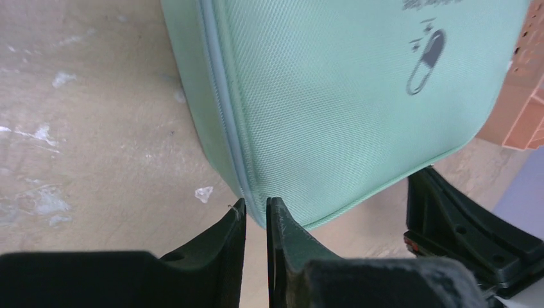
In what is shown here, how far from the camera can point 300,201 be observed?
153mm

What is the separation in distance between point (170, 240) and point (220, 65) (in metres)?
0.202

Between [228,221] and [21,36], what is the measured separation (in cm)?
15.7

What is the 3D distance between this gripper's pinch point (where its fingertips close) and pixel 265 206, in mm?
10

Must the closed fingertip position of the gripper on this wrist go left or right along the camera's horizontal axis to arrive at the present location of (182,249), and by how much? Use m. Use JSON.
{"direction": "left", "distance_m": 0.020}

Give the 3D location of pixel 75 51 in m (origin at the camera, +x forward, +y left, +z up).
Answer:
(0.164, 0.121, 0.063)

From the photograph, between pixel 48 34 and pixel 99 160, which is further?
pixel 99 160

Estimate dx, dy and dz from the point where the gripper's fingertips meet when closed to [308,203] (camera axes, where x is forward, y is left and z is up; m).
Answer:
(0.010, -0.026, -0.002)

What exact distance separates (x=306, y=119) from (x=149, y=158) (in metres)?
0.140

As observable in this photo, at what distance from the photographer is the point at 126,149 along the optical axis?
0.201m

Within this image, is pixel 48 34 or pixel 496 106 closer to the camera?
pixel 48 34

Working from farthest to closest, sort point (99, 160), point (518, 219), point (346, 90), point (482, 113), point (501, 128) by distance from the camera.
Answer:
point (518, 219) > point (501, 128) > point (482, 113) > point (99, 160) > point (346, 90)

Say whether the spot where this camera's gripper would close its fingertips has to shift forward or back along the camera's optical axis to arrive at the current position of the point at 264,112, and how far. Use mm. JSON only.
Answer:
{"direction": "back", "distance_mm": 31}

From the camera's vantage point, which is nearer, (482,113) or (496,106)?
(482,113)

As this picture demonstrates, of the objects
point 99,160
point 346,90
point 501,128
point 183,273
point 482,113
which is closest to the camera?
point 183,273

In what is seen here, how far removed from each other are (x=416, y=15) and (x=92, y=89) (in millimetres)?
201

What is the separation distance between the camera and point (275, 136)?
12.6cm

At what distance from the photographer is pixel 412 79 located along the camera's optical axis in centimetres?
17.0

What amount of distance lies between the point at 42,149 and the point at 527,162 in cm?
92.7

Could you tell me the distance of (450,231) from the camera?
250 mm

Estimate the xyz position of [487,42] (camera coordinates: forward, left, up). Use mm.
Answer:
(193, -150, 81)

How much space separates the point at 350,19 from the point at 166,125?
148 millimetres

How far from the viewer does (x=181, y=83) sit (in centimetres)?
20.0

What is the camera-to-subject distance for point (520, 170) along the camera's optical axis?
67.7 centimetres

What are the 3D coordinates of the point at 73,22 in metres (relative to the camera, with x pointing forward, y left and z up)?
(0.158, 0.117, 0.078)

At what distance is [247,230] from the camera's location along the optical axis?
29.8cm

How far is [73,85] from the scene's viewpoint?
170 millimetres
